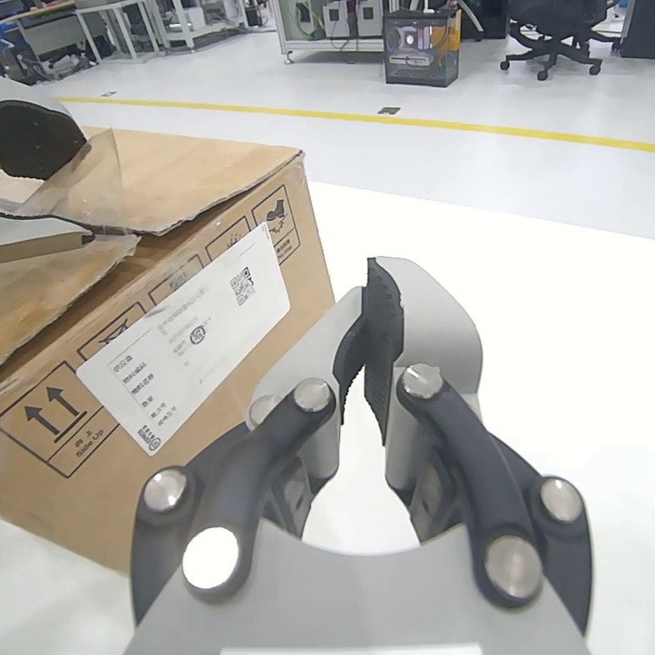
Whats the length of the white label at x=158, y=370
12.3 centimeters.

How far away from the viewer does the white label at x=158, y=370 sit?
20.6 centimeters.

